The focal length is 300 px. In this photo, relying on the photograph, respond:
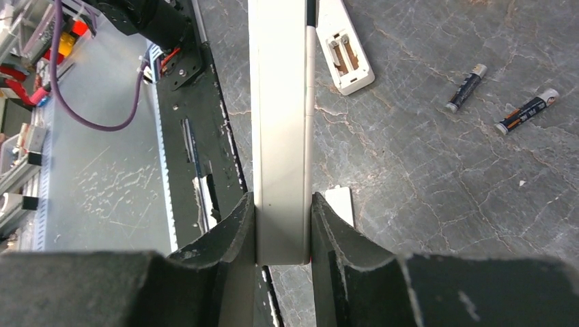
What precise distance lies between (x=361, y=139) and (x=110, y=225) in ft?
1.330

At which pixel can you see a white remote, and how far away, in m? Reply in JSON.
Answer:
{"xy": [346, 67], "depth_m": 0.292}

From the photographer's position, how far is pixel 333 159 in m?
0.287

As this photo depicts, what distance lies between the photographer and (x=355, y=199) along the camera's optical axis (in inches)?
10.48

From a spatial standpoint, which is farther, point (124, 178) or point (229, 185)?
point (124, 178)

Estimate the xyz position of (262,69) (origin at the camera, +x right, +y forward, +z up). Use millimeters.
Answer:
(-10, 112, 36)

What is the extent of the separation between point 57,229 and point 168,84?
35.4cm

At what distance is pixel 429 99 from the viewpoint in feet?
0.832

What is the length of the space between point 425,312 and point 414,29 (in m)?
0.303

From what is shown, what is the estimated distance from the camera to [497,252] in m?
0.204

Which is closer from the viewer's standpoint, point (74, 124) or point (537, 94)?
point (537, 94)

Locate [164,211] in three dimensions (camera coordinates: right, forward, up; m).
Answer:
(-0.165, 0.394, -0.063)

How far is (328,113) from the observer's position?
0.994 feet

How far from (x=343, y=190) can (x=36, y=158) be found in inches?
28.32

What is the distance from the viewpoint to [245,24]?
1.338 feet

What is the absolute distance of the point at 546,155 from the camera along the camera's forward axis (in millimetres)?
203

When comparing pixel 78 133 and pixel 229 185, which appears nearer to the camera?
pixel 229 185

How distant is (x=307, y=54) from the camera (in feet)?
0.370

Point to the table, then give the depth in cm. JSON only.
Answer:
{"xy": [423, 177], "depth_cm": 24.1}
